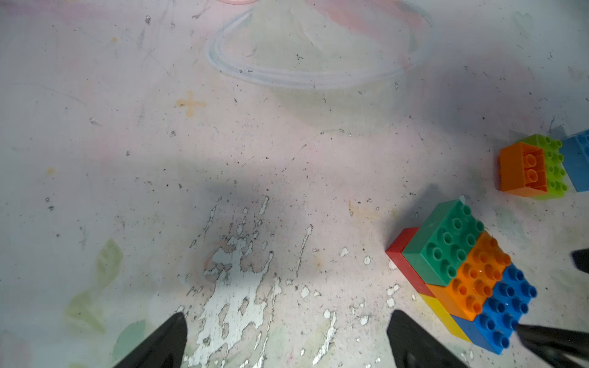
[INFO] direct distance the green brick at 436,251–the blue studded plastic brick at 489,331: 68 millimetres
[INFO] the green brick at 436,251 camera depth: 155 millimetres
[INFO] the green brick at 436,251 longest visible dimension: 66 millimetres
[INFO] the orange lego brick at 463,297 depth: 155 millimetres
